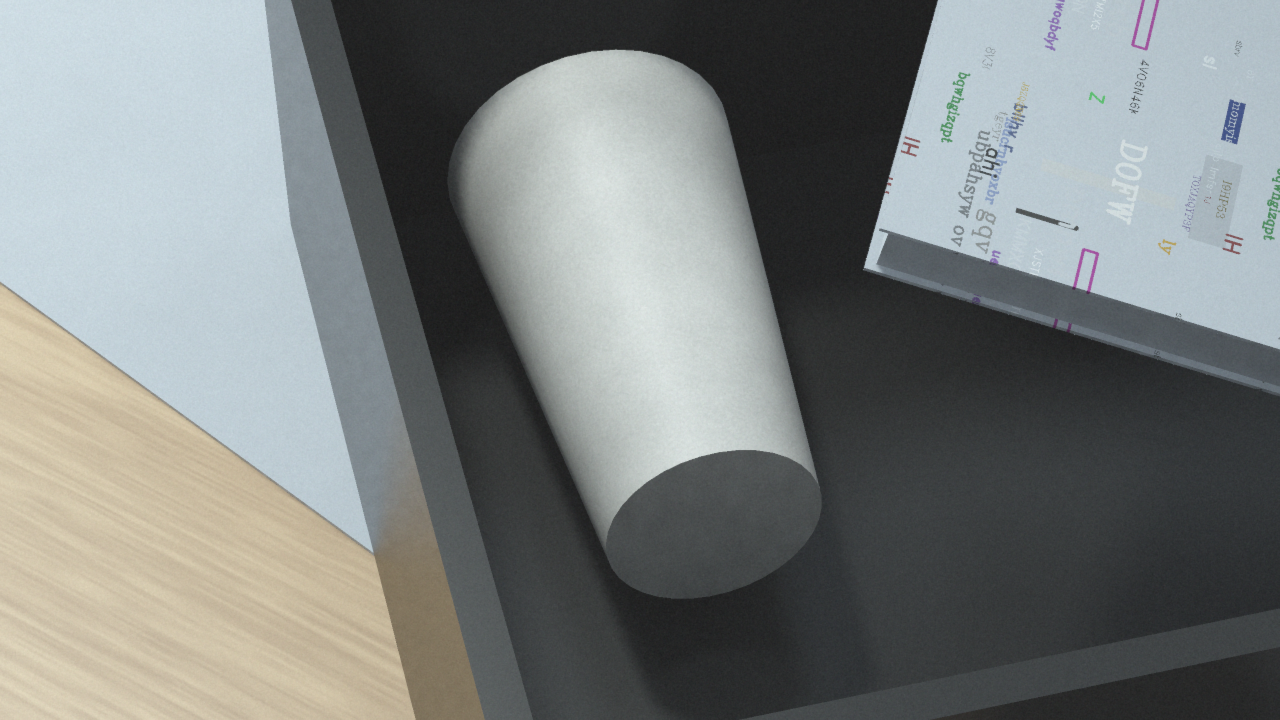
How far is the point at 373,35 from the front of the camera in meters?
0.760

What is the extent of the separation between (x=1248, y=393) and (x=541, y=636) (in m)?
0.173

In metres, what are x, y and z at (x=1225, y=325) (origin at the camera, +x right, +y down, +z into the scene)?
(0.110, -0.006, 0.638)

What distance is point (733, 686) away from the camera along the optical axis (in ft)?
2.330

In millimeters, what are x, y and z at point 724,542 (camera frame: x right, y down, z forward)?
(18, 38, 702)

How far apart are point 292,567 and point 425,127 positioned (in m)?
0.113

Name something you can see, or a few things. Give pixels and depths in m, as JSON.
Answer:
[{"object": "cup", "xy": [642, 315], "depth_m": 0.702}]

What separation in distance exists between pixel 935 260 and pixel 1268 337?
6.4cm

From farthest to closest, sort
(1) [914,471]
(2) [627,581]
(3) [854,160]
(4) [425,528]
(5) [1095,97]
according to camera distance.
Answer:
(3) [854,160] > (1) [914,471] > (2) [627,581] > (5) [1095,97] > (4) [425,528]

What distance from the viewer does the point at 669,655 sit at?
28.19 inches

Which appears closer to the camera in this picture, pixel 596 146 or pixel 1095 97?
pixel 1095 97

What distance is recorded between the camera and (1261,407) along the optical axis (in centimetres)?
76.2

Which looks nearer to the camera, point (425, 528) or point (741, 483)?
point (425, 528)

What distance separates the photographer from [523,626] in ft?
2.367

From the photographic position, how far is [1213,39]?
667 mm

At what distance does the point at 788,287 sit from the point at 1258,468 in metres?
0.117

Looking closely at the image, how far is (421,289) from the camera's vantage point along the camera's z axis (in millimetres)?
789

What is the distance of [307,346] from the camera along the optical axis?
2.561 ft
